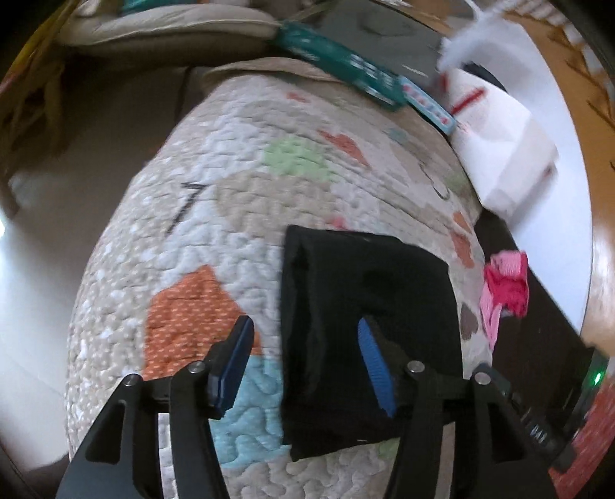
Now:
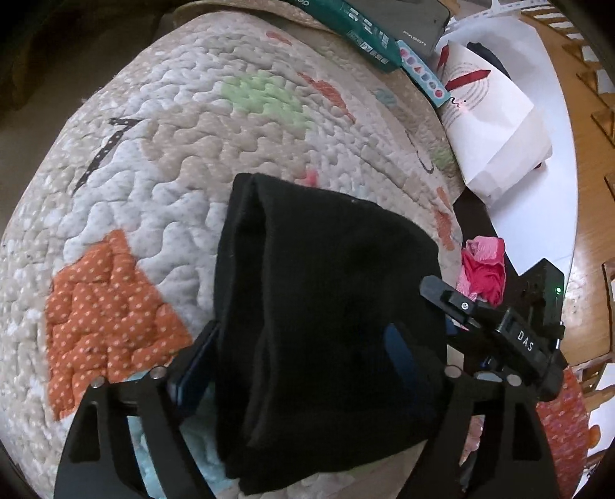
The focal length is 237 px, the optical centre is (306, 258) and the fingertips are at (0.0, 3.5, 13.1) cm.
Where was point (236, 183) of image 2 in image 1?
[287, 234]
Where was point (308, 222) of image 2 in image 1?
[336, 255]
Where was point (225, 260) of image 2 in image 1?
[286, 286]
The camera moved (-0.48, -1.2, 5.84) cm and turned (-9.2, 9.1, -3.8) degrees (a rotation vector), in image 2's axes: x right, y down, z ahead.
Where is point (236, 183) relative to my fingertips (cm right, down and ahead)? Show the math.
In image 1: (287, 234)
Lens distortion: too large to triangulate
Estimated depth ≈ 12.8 cm
Right of the camera ≈ -4.1 cm
Down from the camera ≈ -4.4 cm
Offset = (right, down, depth) − fingertips = (-4.1, -4.4, 12.8) − (0.0, 3.5, 13.1) = (-4.1, -7.9, -0.3) cm
Would closing now pinch that exact spot? no
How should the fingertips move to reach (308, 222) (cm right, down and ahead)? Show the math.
In image 1: (336, 255)
Lens distortion: small
With the camera's turn undone = (336, 255) rotated by (9.2, -9.1, 3.8) degrees = (300, 217)
Parallax in x = 300 − 308 = -8 px, too small to triangulate
Estimated depth ≈ 12.3 cm
Right of the camera = (x − centre x) × depth / focal length = (308 − 306) × 12.3 / 237 = 0.1 cm
Down from the camera = (y − centre y) × depth / focal length = (222 − 258) × 12.3 / 237 = -1.9 cm
Offset = (right, down, depth) − fingertips = (0.1, -1.9, 12.3) − (0.0, 3.5, 13.1) = (0.1, -5.4, -0.8) cm
Would closing now pinch that exact spot? no
